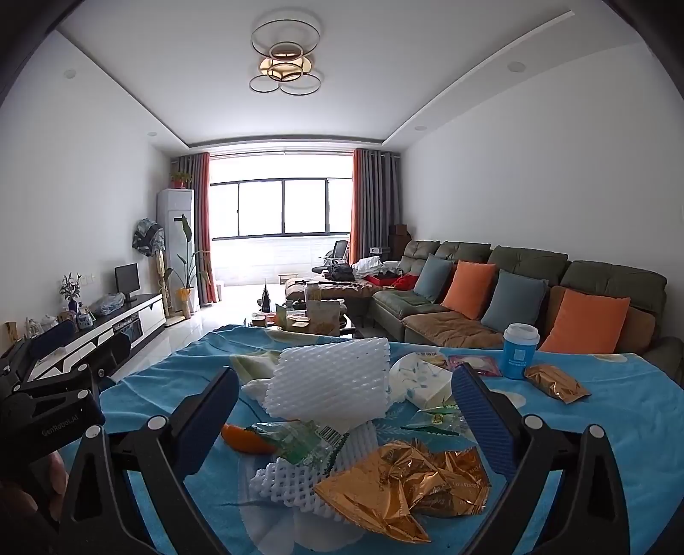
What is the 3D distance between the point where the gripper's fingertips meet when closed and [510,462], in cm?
9.0

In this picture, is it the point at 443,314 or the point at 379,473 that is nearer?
the point at 379,473

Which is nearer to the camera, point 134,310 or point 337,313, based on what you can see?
point 337,313

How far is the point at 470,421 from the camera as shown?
8.3 cm

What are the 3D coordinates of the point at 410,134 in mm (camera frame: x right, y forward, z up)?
(889, 2952, 2148)

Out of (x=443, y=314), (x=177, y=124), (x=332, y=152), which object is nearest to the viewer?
(x=443, y=314)

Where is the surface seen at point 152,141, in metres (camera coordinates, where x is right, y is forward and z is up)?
(-2.466, 2.266, 1.996)

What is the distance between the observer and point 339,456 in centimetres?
18.9

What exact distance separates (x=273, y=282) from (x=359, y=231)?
189.3 centimetres

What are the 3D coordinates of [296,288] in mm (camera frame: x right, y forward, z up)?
(-460, 2551, 70)

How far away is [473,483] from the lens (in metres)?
0.148

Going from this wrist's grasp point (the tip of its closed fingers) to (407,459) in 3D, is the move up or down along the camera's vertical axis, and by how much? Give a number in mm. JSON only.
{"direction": "down", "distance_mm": 90}

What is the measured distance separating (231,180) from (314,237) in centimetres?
188.8

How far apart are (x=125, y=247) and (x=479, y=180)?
12.379 ft

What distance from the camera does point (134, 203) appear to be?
7.320 ft

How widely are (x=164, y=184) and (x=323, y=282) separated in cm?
289.3

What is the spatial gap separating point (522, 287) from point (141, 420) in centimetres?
167.2

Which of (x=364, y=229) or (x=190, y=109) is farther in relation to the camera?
(x=364, y=229)

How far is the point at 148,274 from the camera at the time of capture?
2700mm

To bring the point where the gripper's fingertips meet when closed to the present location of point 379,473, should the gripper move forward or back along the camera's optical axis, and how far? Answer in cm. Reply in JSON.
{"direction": "forward", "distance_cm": 3.3}

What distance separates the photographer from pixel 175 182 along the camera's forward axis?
289.2cm

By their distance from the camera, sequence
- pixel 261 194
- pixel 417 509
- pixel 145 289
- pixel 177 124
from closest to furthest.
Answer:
1. pixel 417 509
2. pixel 177 124
3. pixel 145 289
4. pixel 261 194

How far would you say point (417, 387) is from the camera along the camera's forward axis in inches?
11.23

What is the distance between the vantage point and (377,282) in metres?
2.762

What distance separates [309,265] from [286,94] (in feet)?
10.121

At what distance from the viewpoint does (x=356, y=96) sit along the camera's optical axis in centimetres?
212.3

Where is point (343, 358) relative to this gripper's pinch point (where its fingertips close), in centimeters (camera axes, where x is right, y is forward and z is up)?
(-0.1, 9.3, -1.8)
